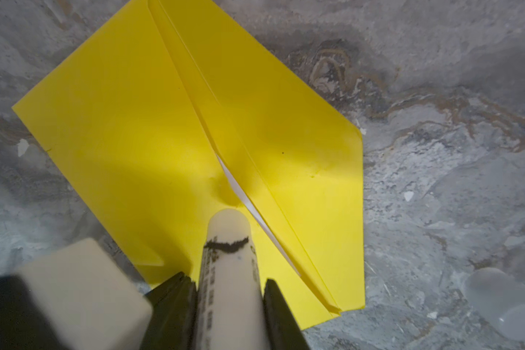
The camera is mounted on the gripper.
<question>If something struck the envelope on its right as seen in the photo, would the envelope move toward the edge or the middle of the frame?</question>
<answer>the edge</answer>
<question>If the camera had to dodge the envelope, which way should it dodge, right or left?</question>
<answer>right</answer>
